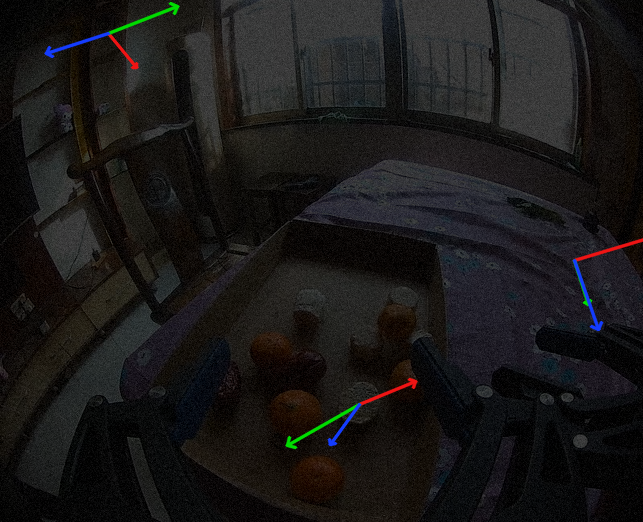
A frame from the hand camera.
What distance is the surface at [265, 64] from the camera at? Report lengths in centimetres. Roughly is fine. 142
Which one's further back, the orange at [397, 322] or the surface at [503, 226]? surface at [503, 226]
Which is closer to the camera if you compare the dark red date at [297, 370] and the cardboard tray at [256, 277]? dark red date
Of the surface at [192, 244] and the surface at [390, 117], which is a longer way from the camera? surface at [390, 117]
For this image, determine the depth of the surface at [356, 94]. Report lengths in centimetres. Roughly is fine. 137
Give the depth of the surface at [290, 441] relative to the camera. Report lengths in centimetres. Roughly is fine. 15
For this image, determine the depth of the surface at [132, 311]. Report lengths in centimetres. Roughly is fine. 128
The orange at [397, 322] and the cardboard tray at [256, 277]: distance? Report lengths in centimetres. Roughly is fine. 17
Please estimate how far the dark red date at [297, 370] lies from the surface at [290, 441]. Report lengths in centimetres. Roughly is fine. 6
